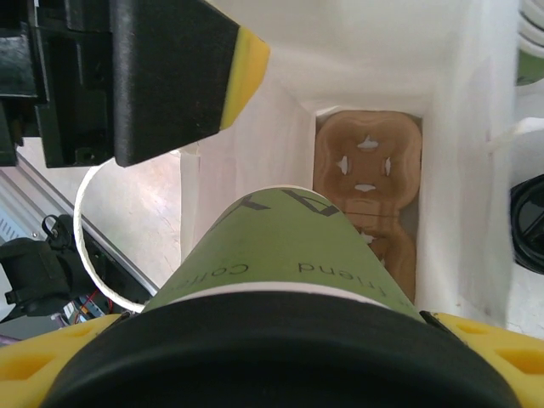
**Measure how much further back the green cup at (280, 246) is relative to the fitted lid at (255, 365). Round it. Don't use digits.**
Three centimetres

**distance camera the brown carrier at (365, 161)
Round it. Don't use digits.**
Thirty-five centimetres

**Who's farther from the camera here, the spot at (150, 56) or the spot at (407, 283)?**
The spot at (407, 283)

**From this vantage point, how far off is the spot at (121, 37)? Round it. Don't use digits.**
Nine centimetres

